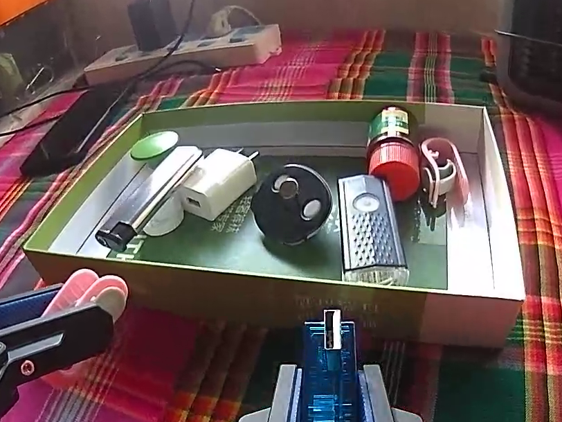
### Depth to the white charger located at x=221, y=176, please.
about 0.233 m

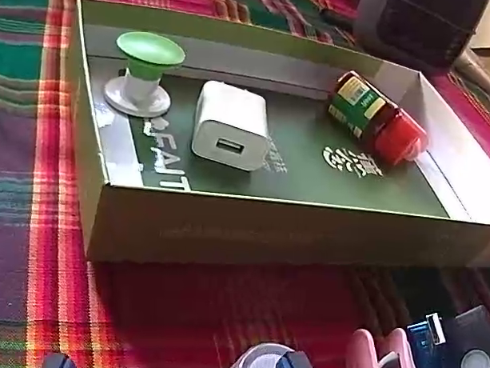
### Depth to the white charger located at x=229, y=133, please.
about 0.213 m

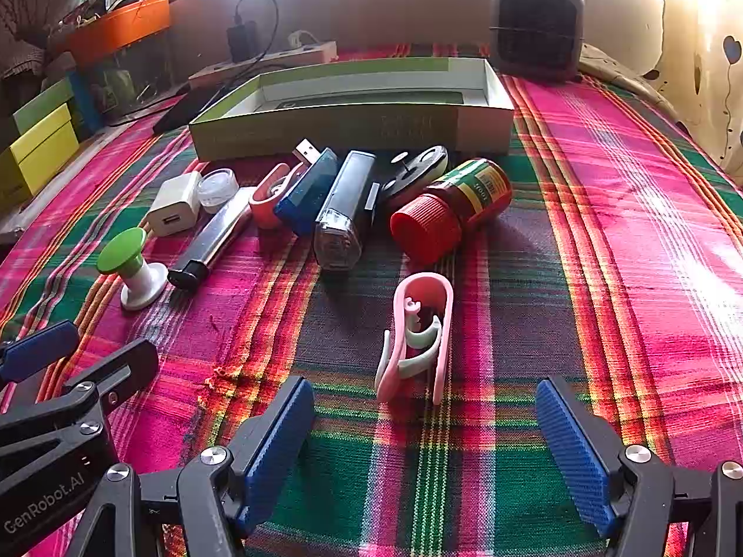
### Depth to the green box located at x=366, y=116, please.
about 0.220 m

